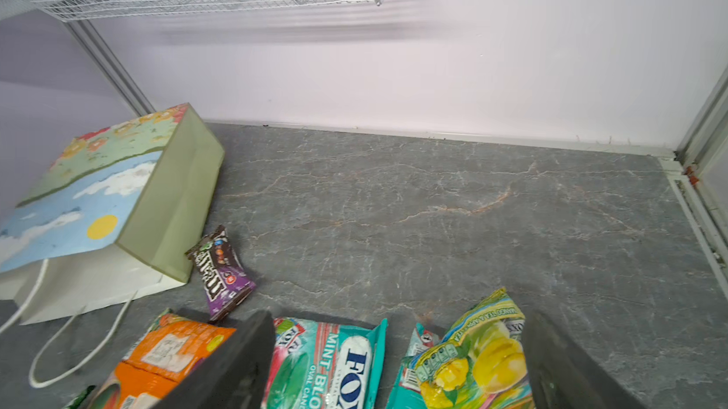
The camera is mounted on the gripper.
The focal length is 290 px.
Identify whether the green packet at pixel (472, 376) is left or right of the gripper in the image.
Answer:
I'd say right.
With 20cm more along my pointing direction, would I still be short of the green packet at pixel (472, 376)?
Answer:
no
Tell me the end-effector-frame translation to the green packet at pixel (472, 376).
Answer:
It's 6.3cm right, 16.9cm down and 8.2cm forward.
